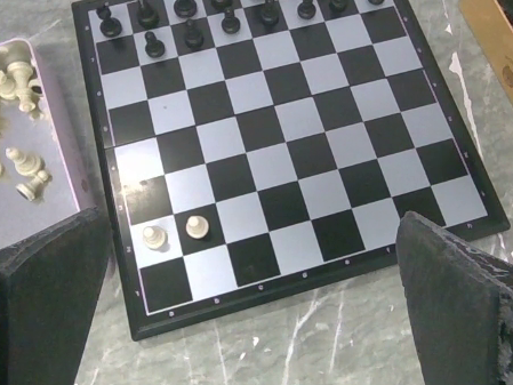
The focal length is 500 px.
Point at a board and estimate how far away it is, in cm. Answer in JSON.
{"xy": [285, 131], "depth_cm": 38.4}
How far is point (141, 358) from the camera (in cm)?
34.3
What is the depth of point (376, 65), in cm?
40.5
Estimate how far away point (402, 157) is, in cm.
37.8
